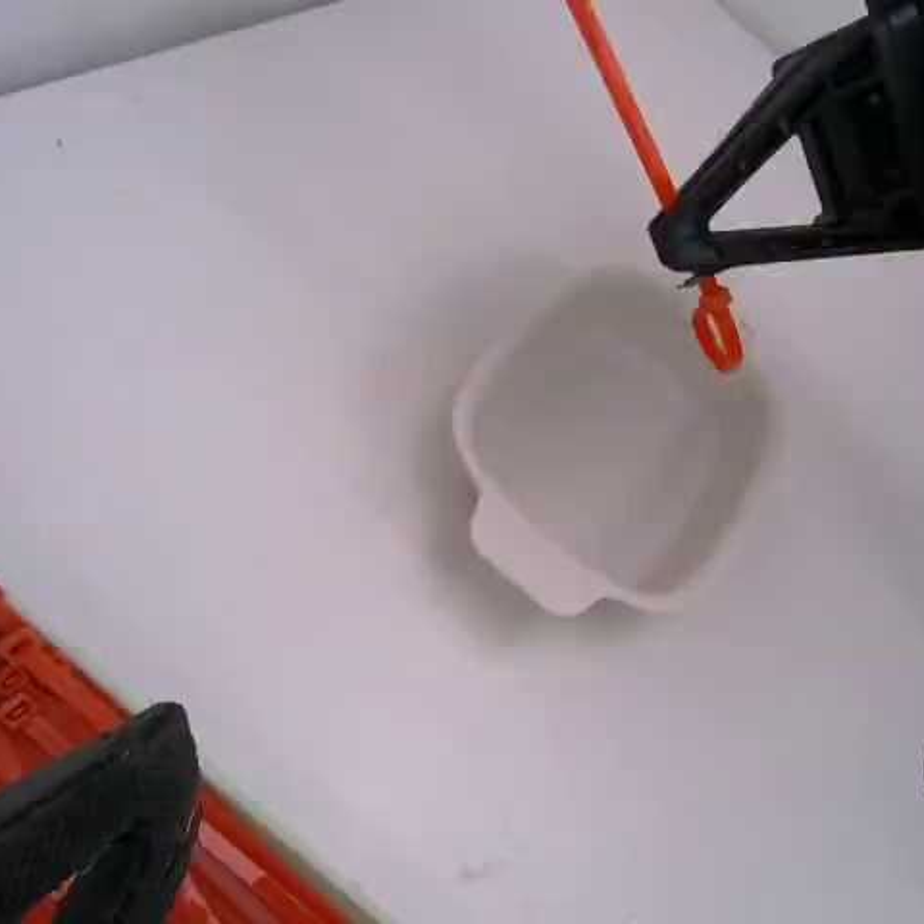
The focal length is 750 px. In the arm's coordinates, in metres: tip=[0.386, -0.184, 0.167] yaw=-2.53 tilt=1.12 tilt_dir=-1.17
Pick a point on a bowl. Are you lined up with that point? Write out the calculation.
Bowl: at (601, 462)
Spot straight below the gripper: (329, 900)
Error right in the picture ≈ 0.104 m
Error up in the picture ≈ 0.204 m
Picture right, in the arm's axes = (cos(yaw), sin(yaw)) = (cos(-2.53), sin(-2.53)) = (-0.819, -0.574)
Picture up, in the arm's axes = (-sin(yaw), cos(yaw)) = (0.574, -0.819)
Move = error right * picture right + error up * picture up = 0.104 * (-0.819, -0.574) + 0.204 * (0.574, -0.819) = (0.032, -0.227) m
Goal = tip + move = (0.386, -0.184) + (0.032, -0.227) = (0.418, -0.411) m
Length of the move = sqrt(0.032^2 + (-0.227)^2) = 0.229 m
Lined up (within 0.02 m)? 0.229 >= 0.02, so no
